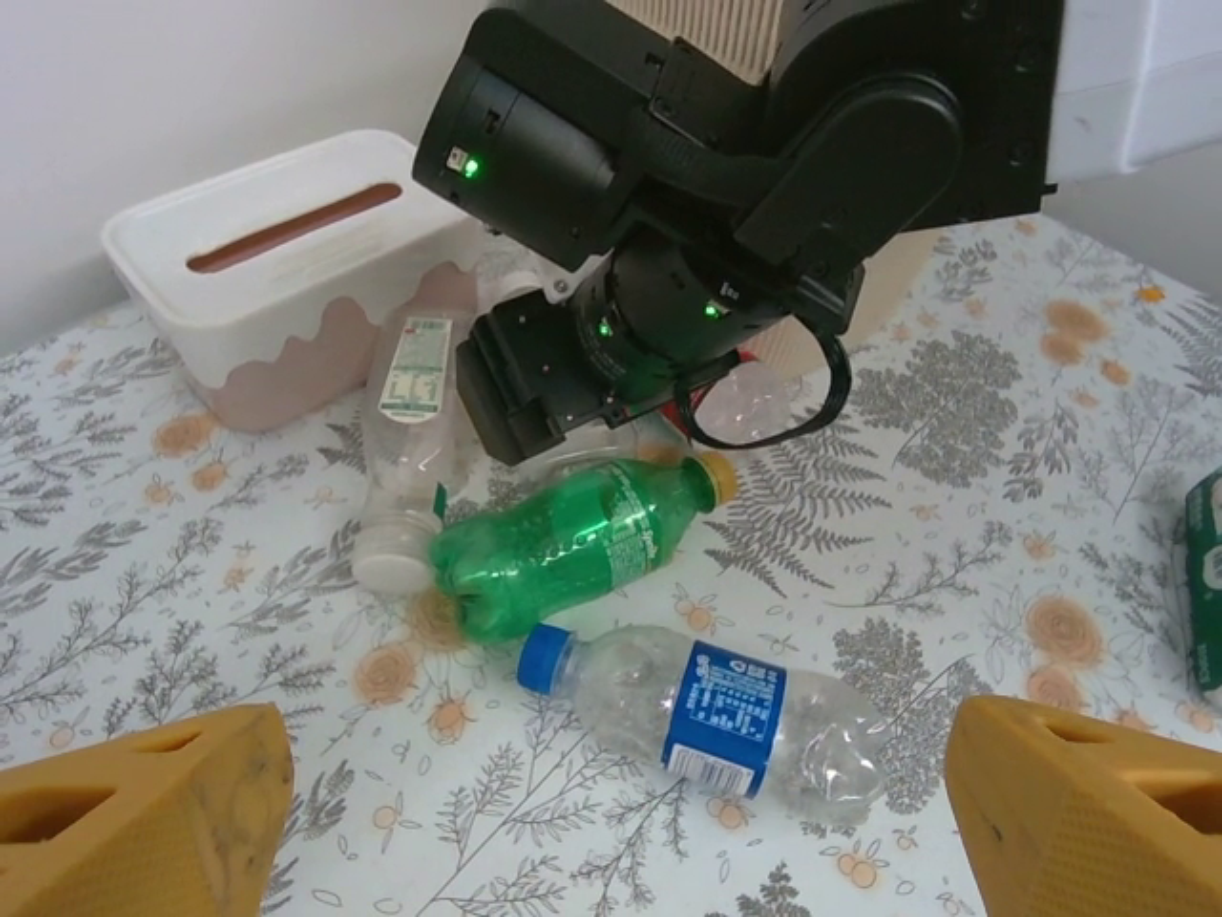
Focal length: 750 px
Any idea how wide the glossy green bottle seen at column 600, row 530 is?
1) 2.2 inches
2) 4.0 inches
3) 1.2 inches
1) 2.2 inches
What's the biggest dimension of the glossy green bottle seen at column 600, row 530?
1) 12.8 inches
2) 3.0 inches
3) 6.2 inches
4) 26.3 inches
3) 6.2 inches
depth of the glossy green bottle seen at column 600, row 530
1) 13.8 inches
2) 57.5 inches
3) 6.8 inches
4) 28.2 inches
1) 13.8 inches
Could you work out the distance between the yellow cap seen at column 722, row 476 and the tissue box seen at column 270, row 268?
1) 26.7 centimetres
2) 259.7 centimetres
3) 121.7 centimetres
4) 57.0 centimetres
1) 26.7 centimetres
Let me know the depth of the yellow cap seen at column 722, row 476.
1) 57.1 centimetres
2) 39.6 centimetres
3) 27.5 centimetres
2) 39.6 centimetres
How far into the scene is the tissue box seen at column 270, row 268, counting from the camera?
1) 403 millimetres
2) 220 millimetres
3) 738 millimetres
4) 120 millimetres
1) 403 millimetres
